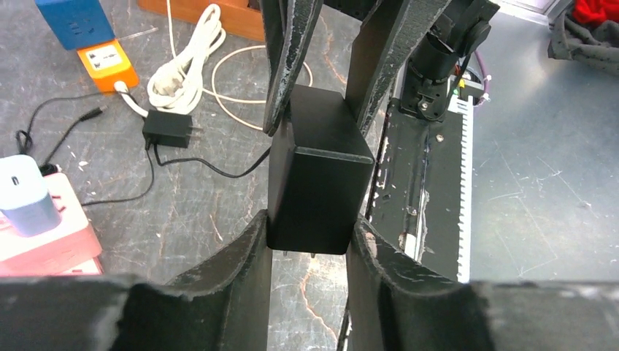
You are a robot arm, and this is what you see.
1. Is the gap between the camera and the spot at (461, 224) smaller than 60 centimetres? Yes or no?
Yes.
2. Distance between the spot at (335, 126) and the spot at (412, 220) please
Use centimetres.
29.9 centimetres.
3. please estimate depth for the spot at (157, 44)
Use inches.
18.1 inches.
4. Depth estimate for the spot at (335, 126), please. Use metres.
0.119 metres.
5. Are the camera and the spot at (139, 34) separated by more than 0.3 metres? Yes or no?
Yes.
